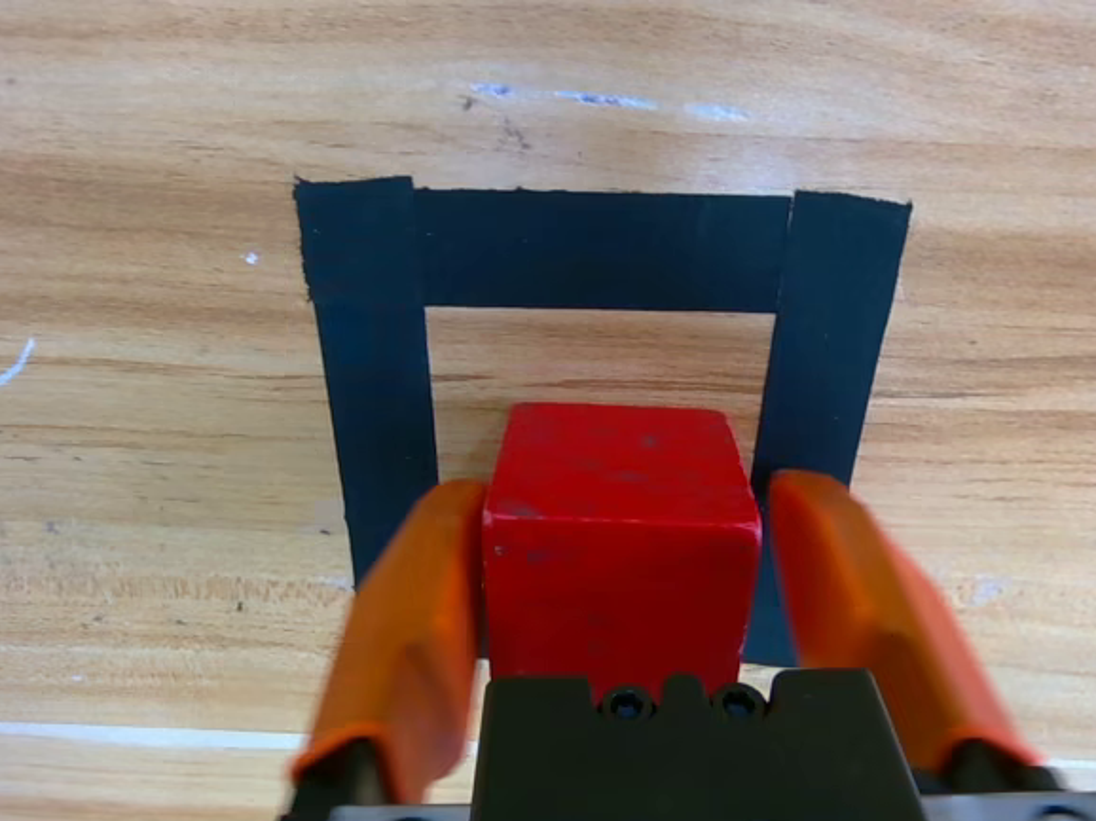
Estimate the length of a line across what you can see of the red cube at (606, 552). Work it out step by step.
True size: about 3.9 cm
Edges: (483, 548), (759, 557)
Size in the image = sqrt((759 - 483)^2 + (557 - 548)^2) = 276 px
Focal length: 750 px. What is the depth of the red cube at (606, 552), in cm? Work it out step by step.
Distance = focal length * true size / size in the image = 750 * 3.9 / 276 = 10.6 cm
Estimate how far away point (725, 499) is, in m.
0.109
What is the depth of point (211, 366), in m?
0.139
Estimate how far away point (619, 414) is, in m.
0.137
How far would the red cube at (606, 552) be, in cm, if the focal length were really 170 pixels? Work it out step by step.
Distance = focal length * true size / size in the image = 170 * 3.9 / 276 = 2.4 cm
